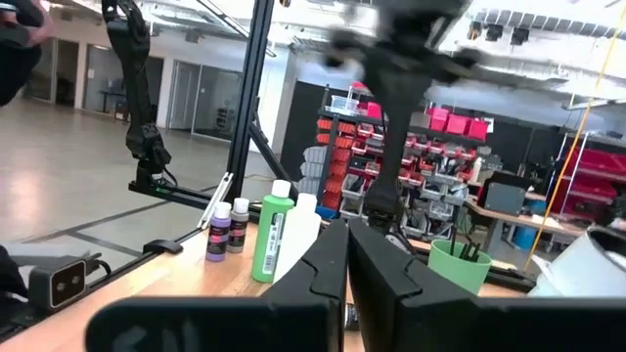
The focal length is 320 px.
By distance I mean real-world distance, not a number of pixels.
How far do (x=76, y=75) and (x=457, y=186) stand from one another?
5.391 m

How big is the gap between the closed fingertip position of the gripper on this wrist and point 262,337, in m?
0.075

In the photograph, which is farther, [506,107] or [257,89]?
[506,107]

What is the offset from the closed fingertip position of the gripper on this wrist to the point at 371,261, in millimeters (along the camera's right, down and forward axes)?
(3, 1, -34)

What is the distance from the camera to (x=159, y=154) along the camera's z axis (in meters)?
0.823

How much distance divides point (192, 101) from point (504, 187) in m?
4.185

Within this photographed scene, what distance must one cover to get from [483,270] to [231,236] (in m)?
0.415

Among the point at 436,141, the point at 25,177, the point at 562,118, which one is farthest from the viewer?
the point at 562,118

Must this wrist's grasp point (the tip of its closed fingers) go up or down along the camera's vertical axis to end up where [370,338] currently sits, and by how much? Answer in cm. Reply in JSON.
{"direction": "down", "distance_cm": 2.1}

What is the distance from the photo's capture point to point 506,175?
2.024 m

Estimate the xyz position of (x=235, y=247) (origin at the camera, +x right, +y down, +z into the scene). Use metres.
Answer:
(-0.146, 0.129, 0.589)

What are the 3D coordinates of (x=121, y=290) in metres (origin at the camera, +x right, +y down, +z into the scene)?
(-0.255, 0.149, 0.417)

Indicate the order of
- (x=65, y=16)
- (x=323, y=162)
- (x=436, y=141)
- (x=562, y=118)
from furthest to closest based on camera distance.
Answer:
1. (x=65, y=16)
2. (x=562, y=118)
3. (x=323, y=162)
4. (x=436, y=141)

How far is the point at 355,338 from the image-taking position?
41.7 centimetres

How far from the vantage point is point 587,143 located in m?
3.645

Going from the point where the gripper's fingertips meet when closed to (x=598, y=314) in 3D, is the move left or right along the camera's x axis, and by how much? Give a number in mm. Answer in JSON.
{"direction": "right", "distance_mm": 21}

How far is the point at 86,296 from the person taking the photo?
39.0cm

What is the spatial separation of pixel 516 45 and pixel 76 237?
482.6cm

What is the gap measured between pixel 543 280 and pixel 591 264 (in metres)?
0.064

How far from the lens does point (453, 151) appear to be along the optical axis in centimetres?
214.1

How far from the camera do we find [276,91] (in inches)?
181.34

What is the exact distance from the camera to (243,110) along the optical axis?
2.393ft

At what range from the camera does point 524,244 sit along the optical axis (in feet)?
11.358

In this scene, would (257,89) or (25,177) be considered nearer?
(257,89)

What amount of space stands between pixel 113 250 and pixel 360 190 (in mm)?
1778

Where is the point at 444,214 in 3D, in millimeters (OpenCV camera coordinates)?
(893, 250, 2168)
